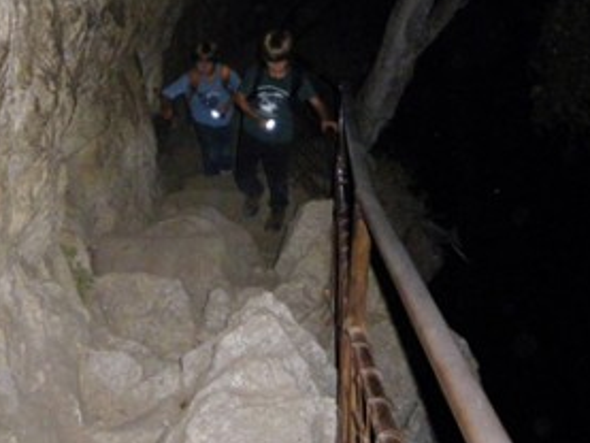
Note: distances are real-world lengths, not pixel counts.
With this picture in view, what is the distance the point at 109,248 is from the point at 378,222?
151 inches

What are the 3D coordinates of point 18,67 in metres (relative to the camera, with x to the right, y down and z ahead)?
(-1.97, -1.09, 5.38)

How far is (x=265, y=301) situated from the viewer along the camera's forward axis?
17.1 ft

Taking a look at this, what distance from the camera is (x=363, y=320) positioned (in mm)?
3896

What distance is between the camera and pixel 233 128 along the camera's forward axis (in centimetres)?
997

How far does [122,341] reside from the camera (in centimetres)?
574

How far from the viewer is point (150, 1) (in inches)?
386

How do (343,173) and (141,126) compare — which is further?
(141,126)

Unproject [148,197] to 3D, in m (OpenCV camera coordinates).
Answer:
(-1.71, -0.29, 9.03)

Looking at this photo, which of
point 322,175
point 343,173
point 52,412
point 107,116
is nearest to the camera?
point 52,412

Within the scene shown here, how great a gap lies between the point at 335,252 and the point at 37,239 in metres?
2.33

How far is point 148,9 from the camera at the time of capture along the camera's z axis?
32.2 ft

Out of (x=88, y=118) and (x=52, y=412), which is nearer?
(x=52, y=412)

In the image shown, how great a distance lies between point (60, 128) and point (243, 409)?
3.04 metres

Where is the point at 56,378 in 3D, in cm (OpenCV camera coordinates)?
(-151, 98, 502)

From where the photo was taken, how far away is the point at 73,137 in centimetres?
705

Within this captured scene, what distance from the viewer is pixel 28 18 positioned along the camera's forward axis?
5.43m

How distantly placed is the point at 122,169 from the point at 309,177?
15.7ft

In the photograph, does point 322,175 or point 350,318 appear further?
point 322,175

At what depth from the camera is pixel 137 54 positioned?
9.96 metres

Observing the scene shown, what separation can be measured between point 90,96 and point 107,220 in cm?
124

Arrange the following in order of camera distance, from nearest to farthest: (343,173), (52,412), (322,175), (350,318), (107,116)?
(350,318) < (52,412) < (343,173) < (107,116) < (322,175)

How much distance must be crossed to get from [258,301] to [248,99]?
12.0ft
